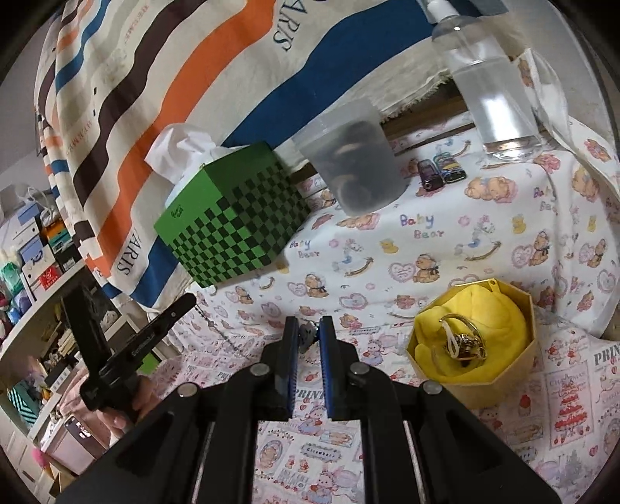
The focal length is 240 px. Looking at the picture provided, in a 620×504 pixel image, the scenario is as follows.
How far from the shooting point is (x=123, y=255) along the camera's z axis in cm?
40.7

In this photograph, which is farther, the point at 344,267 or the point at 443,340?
the point at 344,267

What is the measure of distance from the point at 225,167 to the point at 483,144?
0.277 m

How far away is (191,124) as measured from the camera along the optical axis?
26.9cm

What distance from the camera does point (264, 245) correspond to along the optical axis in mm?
264

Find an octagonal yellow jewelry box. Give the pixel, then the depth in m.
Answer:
(475, 387), 0.116 m

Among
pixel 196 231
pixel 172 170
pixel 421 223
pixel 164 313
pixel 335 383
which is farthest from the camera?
pixel 172 170

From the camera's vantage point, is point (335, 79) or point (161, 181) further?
point (161, 181)

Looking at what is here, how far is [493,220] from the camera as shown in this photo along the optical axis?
0.509 feet

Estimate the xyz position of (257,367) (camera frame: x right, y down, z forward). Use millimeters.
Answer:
(-19, 40, 82)

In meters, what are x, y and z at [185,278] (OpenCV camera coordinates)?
(-0.254, 0.034, 0.442)

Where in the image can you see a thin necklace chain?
(210, 323)

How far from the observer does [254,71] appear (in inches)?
9.18

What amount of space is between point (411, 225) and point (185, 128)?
0.324 metres

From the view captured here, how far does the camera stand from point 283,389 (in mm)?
76

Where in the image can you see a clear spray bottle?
[491, 89]

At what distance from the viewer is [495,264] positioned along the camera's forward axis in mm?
174

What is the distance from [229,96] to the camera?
26.1 centimetres

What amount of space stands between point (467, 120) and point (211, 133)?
360mm

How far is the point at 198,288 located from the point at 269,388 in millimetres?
401

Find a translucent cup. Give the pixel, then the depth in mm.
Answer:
[350, 154], 202 mm
